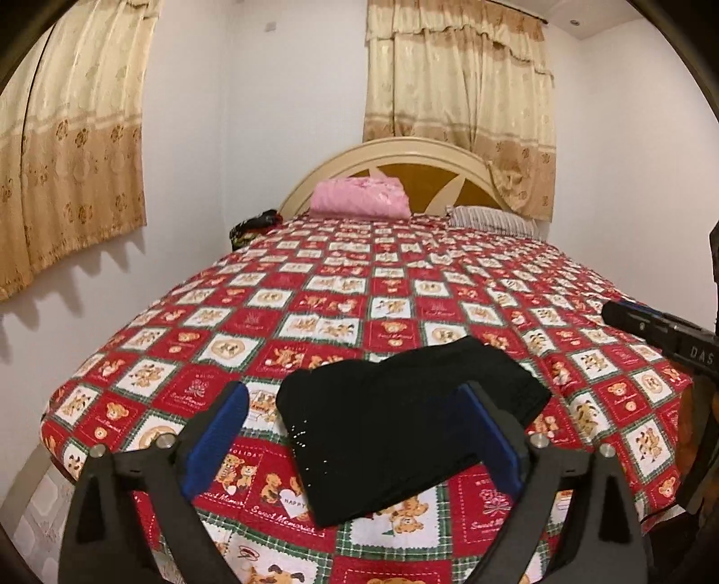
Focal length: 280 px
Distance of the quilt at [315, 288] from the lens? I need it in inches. Around 23.7 inches.
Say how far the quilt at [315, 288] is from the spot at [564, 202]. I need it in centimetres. Around 213.7 centimetres.
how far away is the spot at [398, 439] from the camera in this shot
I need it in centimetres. Around 21.9 centimetres.
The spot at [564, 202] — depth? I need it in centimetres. Around 155.5 centimetres.
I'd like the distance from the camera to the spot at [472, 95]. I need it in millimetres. Around 1371 millimetres.
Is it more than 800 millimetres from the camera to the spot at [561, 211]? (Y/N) Y.
